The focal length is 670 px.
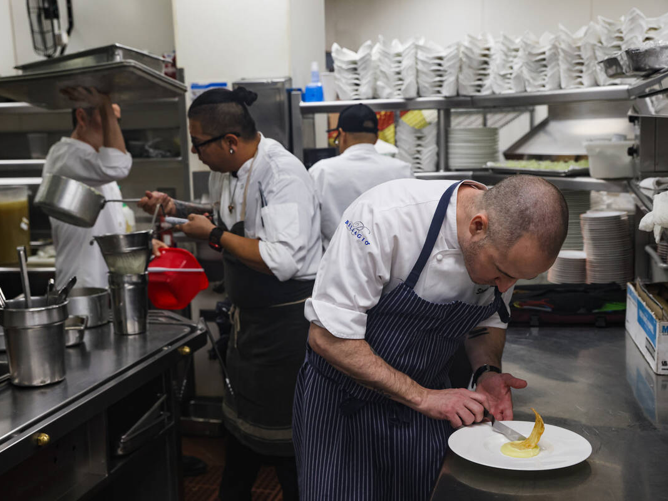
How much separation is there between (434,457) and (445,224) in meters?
0.57

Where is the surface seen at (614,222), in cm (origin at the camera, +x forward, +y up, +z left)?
(305, 13, -127)

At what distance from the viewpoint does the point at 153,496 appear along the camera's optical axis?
2.44 meters

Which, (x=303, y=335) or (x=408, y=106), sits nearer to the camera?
(x=303, y=335)

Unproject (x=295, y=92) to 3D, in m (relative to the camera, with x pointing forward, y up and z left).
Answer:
(4.01, 0.95, 0.23)

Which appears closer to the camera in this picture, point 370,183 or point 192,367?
point 370,183

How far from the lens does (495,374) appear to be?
1702mm

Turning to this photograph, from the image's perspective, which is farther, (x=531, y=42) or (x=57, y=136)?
(x=57, y=136)

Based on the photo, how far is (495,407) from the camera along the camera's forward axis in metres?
1.63

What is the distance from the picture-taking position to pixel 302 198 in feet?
8.21

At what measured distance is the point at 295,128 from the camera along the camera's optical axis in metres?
4.10

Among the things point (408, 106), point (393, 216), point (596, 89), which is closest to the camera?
point (393, 216)

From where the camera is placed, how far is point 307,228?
98.2 inches

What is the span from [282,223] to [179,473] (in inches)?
39.3

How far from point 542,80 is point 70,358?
8.53ft

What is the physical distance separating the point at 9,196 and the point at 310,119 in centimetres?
201

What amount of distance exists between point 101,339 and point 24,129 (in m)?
3.33

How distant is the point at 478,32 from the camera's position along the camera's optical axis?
6648mm

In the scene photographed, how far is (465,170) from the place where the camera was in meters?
3.88

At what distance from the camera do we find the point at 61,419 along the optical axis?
5.76ft

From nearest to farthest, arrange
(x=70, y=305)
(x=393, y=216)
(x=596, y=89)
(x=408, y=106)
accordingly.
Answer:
(x=393, y=216)
(x=70, y=305)
(x=596, y=89)
(x=408, y=106)

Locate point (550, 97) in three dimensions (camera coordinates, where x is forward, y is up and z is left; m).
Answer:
(3.37, 0.77, -1.08)

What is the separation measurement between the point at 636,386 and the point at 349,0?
5.93 meters
